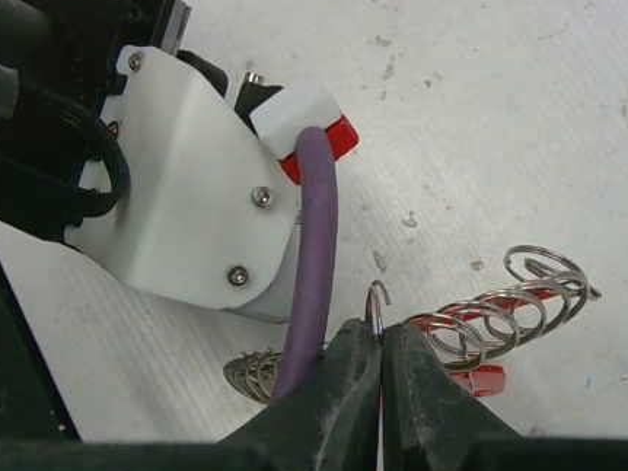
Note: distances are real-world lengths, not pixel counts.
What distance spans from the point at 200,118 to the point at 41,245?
200mm

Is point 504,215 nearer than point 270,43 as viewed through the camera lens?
Yes

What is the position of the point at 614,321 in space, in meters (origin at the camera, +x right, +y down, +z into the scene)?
(0.135, 0.039, 0.269)

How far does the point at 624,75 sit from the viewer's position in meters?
0.297

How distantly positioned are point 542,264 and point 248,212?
17.1cm

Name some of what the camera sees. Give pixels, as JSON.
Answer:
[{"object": "keyring", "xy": [503, 311]}, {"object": "red sleeve", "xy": [481, 376]}]

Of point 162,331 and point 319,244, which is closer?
point 319,244

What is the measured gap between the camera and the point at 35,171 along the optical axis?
0.181 m

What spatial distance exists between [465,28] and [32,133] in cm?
21.7

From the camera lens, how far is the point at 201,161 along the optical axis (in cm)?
15.4

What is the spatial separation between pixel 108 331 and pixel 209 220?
0.170 m

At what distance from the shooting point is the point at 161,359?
0.977 feet

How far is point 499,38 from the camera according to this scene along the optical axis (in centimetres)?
31.2

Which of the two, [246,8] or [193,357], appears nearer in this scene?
[193,357]

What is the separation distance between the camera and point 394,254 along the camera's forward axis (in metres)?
0.293

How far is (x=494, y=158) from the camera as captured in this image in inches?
11.69

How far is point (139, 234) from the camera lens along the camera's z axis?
0.518 ft

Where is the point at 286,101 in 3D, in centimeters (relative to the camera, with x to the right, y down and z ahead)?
(-0.6, -3.1, 14.9)
